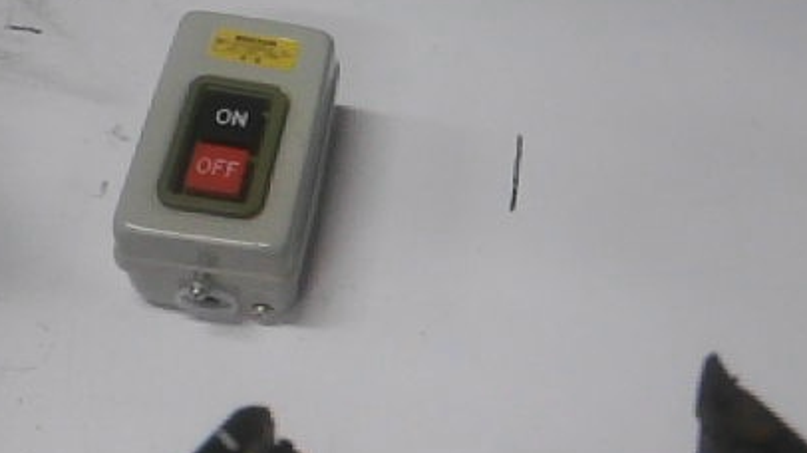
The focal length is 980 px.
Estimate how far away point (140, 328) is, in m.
0.34
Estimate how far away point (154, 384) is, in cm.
32.8
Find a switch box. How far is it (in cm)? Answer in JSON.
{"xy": [217, 201], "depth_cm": 30.7}
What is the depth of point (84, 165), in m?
0.37
